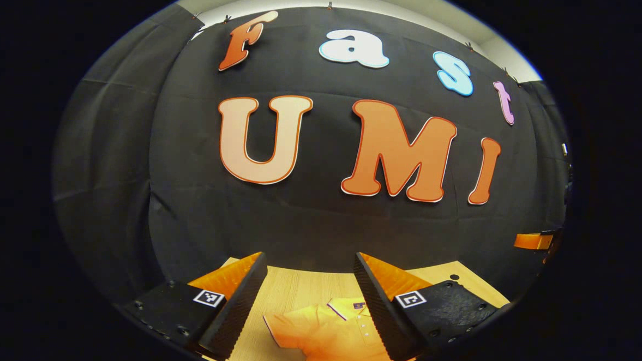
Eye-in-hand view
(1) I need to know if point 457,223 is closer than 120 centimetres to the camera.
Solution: Yes
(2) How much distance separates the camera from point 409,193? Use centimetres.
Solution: Approx. 48.0 centimetres
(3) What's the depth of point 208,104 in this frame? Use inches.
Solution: Approx. 19.1 inches
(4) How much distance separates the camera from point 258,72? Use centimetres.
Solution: Approx. 45.7 centimetres
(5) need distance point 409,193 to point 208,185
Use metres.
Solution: Approx. 0.668 metres
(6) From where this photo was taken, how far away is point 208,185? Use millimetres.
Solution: Approx. 522 millimetres
